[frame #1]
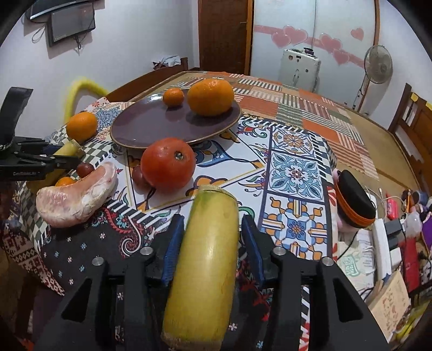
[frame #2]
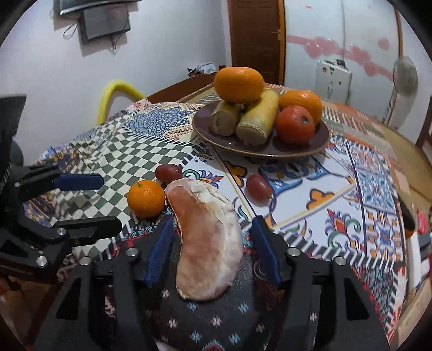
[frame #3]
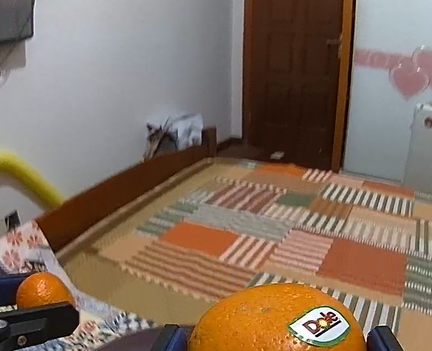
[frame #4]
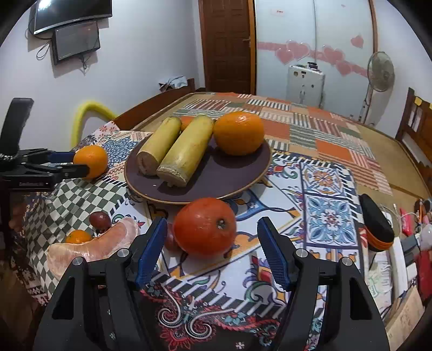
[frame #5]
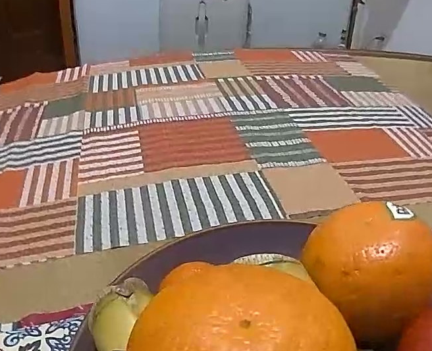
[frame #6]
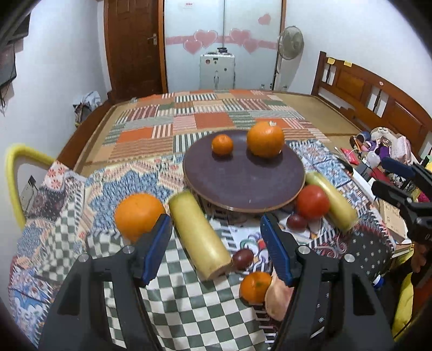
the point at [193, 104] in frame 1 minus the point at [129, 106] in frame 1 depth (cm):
-4
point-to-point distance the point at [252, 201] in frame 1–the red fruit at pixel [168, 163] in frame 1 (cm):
8
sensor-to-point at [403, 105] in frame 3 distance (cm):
169
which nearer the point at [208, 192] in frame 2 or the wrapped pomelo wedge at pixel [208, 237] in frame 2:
wrapped pomelo wedge at pixel [208, 237] in frame 2
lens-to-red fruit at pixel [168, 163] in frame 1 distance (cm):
12
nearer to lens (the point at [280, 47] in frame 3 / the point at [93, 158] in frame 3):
point at [93, 158] in frame 3
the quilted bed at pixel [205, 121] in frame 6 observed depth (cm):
79
